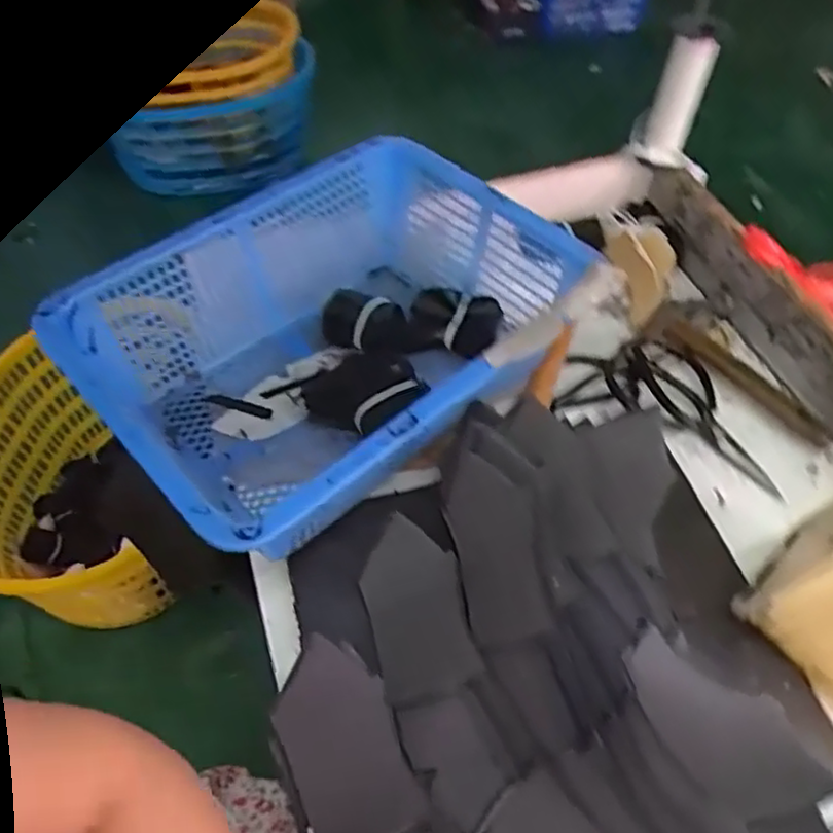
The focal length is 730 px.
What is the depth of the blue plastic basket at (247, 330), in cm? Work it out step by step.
Endpoints: (182, 516), (566, 229)
Actual size: about 41.5 cm
Apparent size = sqrt((566 - 182)^2 + (516 - 229)^2) = 479 px
Depth = focal length * actual size / apparent size = 730 * 41.5 / 479 = 63.2 cm
